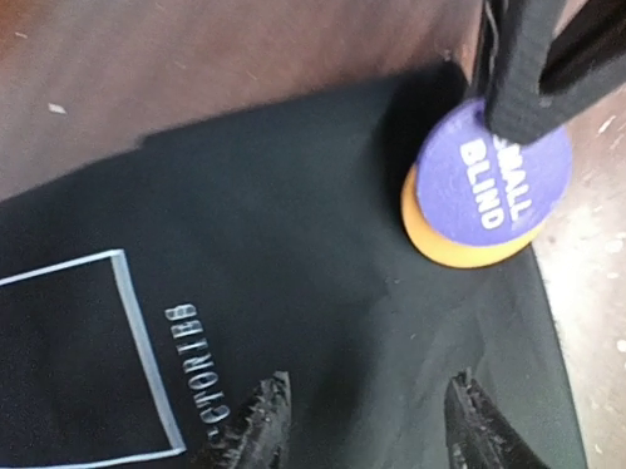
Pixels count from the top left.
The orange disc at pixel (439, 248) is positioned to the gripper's right.
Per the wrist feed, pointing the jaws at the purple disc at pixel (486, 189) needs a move up.
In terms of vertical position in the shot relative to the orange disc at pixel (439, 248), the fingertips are further down.
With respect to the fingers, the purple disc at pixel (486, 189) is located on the right.
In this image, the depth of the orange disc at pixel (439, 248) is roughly 5 inches.
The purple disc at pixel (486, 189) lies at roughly 4 inches from the camera.
